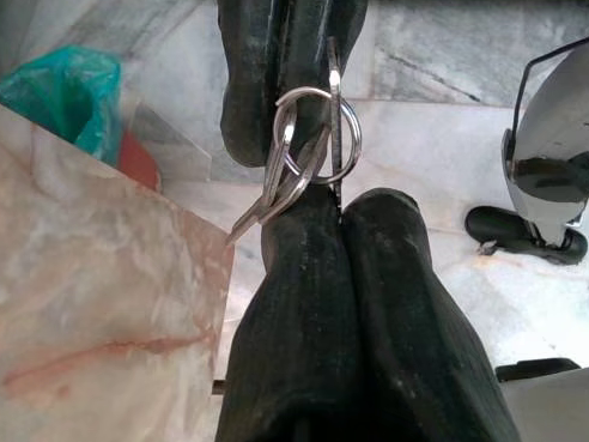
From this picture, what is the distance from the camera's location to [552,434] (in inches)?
13.43

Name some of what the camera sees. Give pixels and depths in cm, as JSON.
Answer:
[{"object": "keys", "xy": [310, 143], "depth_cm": 8.6}]

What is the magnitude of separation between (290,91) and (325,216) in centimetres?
2.3

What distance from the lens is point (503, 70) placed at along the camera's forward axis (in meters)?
0.877

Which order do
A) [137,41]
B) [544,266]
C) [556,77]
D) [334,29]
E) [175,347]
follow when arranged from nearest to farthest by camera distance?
[334,29] < [556,77] < [175,347] < [544,266] < [137,41]

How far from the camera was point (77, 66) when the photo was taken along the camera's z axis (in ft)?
2.477

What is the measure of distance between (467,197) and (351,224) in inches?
31.79

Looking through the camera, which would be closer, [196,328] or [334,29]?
[334,29]

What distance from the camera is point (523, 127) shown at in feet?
1.541

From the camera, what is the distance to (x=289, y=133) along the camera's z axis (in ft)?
0.278

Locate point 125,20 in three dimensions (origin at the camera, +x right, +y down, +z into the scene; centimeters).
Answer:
(-38.6, -45.4, 108.2)

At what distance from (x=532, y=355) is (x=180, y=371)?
53.5 cm

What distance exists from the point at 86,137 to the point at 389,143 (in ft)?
1.691

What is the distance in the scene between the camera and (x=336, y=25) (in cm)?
8.8

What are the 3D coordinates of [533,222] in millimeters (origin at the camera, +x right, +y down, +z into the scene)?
(317, 2, 640)

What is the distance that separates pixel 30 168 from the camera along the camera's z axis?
1.095ft

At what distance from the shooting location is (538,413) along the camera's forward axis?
35.9 cm

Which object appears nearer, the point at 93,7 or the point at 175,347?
the point at 175,347
